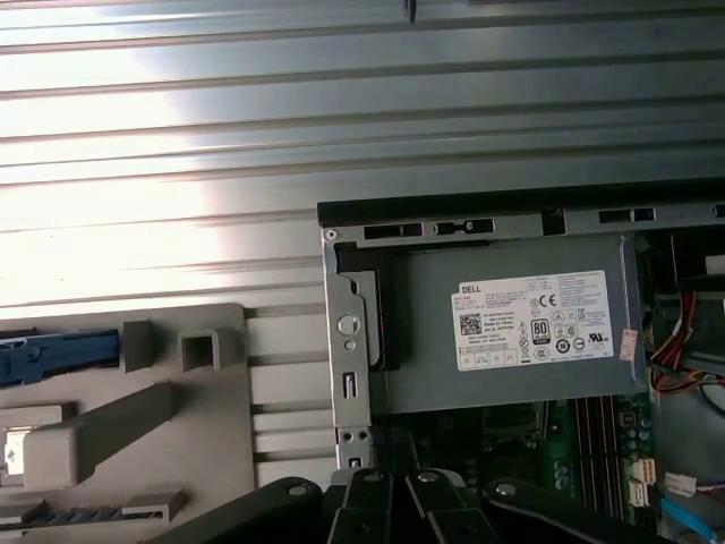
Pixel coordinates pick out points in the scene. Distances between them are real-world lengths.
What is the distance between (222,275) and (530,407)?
10.58 inches

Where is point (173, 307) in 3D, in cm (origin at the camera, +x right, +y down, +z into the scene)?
(-15.6, 2.5, 36.9)

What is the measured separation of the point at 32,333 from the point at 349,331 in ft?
1.005

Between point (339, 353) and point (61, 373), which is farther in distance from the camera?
point (61, 373)

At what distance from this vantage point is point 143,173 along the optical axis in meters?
0.378

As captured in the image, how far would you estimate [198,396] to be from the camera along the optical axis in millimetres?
365

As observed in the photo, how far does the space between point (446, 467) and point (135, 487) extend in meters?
0.252

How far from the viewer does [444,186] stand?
1.253ft

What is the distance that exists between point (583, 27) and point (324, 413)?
40.4 centimetres

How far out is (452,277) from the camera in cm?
21.8

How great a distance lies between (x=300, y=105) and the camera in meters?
0.383

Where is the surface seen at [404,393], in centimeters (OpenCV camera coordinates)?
(2.0, 5.6, 21.5)

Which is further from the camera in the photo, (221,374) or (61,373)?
(221,374)

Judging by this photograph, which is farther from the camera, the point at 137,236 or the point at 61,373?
the point at 137,236

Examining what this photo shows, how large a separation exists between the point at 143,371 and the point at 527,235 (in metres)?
0.314

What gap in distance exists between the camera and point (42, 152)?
0.377m

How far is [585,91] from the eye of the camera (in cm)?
38.9

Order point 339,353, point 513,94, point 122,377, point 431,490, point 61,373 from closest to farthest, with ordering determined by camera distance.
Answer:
point 431,490
point 339,353
point 61,373
point 122,377
point 513,94

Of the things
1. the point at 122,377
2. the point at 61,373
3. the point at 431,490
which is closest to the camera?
the point at 431,490

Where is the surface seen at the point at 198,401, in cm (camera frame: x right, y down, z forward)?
(-13.4, 10.1, 36.5)

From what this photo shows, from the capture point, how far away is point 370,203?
0.685 feet

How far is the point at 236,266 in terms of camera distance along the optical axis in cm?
37.6

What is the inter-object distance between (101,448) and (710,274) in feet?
1.123
